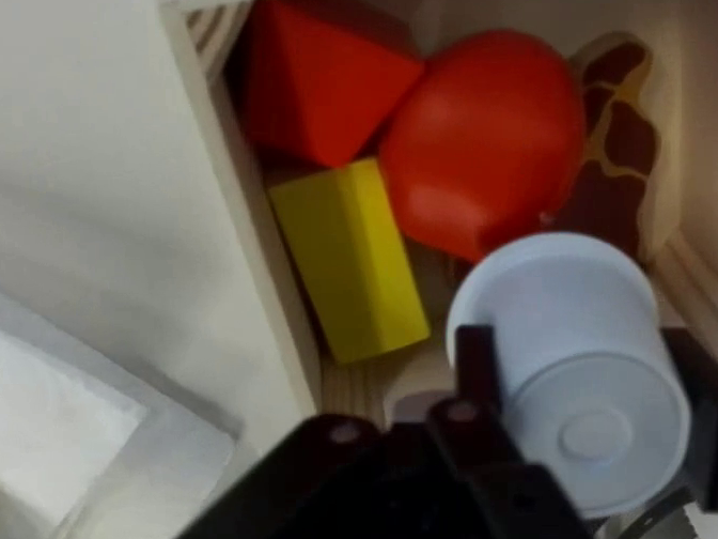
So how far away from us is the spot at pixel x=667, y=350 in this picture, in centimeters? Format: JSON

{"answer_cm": 15}

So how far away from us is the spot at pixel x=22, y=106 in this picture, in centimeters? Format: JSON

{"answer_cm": 22}

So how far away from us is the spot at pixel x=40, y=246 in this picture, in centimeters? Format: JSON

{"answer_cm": 24}

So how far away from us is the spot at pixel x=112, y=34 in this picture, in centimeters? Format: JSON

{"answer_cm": 21}

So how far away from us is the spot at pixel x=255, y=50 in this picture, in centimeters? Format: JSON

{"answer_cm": 19}

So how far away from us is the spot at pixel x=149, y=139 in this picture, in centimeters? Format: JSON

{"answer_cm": 23}

